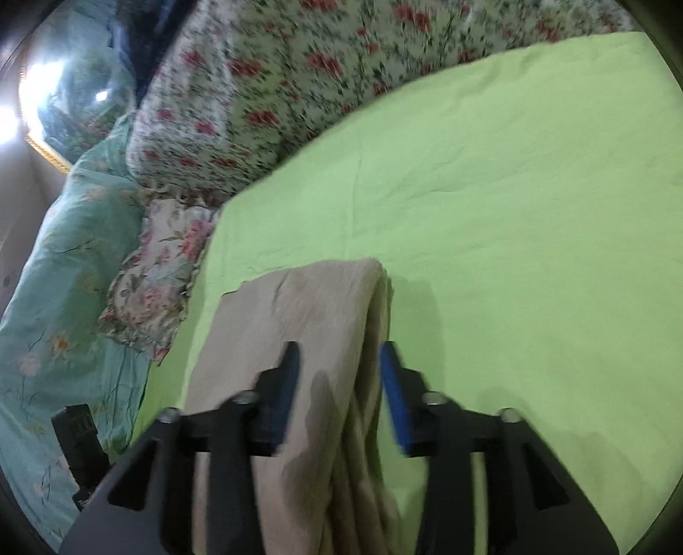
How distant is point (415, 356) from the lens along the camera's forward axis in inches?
6.63

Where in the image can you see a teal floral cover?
(64, 278)

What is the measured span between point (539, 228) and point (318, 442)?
190mm

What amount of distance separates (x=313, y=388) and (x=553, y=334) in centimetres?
14.3

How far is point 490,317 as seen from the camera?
0.478 feet

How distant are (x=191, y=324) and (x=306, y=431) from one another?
46.1cm

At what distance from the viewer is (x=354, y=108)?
0.346 m

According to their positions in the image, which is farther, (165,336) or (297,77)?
(165,336)

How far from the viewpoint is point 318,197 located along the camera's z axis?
322 millimetres

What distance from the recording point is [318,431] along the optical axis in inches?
4.89

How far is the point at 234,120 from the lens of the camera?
35.8 cm

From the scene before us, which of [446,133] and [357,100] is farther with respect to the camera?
[357,100]

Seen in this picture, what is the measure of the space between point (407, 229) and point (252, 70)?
33.5 centimetres

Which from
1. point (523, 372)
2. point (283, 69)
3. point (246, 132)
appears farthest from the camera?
point (246, 132)

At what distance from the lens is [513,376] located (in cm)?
12.0

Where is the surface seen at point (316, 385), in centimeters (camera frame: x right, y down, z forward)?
(-1.2, 5.7, 14.2)

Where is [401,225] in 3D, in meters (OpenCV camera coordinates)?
(0.054, -0.051, 0.222)

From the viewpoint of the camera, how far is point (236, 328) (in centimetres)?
24.1
